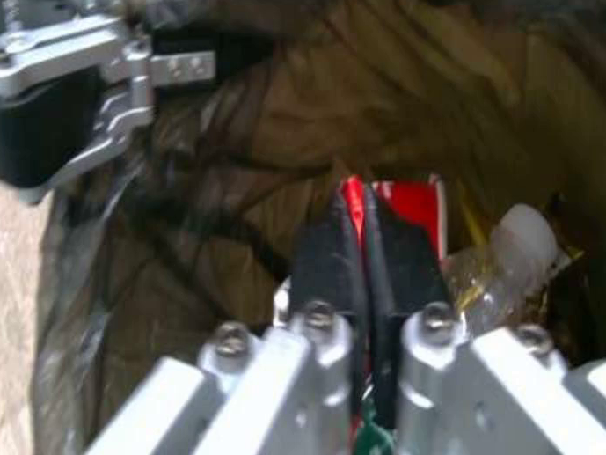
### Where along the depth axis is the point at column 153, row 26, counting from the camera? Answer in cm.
Depth: 19.6 centimetres.

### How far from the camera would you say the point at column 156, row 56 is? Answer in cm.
The point at column 156, row 56 sits about 20.2 centimetres away.

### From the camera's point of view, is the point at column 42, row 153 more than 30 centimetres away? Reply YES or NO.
NO

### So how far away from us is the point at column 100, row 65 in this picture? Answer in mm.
Close to 189 millimetres.

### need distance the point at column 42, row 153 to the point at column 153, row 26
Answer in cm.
That's roughly 6.4 centimetres.

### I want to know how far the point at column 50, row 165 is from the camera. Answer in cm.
About 19.3 centimetres.

